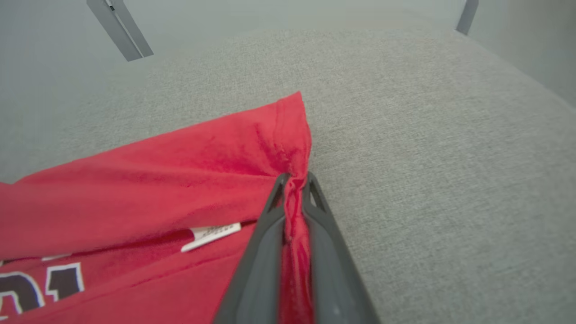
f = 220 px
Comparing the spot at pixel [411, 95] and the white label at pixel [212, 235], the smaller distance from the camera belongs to the white label at pixel [212, 235].
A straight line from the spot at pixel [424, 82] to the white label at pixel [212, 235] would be 21.0 cm long.
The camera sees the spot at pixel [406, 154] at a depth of 15.1 cm.
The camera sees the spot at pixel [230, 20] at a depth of 57.0 cm.
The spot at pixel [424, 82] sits 19.6 cm from the camera.
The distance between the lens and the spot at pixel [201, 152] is 14.7 cm.
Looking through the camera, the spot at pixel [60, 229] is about 12.9 cm away.
